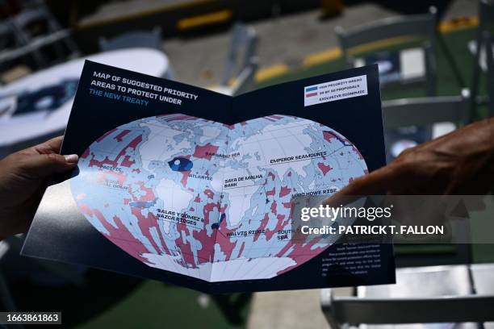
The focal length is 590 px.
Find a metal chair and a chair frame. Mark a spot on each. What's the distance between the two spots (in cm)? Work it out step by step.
Metal chair: at (436, 119), depth ~ 217.4 cm
Chair frame: at (395, 31), depth ~ 288.3 cm
Offset across the image ~ 48.4 cm
Depth offset = 288.3 - 217.4 = 70.9 cm
Distance = sqrt(offset across the image**2 + depth offset**2) = sqrt(48.4**2 + 70.9**2) = 85.8 cm
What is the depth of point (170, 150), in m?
1.575
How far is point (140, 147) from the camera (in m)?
1.575
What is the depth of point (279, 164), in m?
1.504
